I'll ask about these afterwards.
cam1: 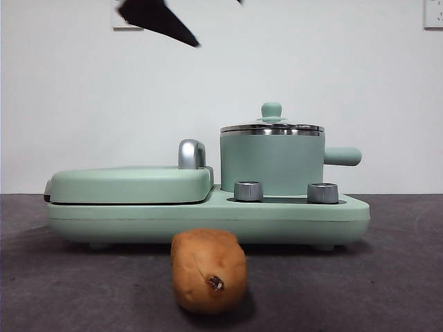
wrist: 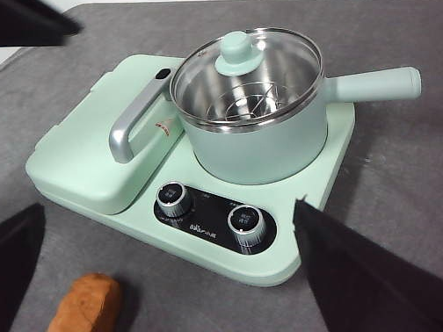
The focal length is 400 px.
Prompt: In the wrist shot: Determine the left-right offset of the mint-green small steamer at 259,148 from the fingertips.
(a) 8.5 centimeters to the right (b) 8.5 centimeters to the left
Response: a

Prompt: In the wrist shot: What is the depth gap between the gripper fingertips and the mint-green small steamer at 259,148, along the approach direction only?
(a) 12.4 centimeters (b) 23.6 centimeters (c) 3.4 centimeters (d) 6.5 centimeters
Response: b

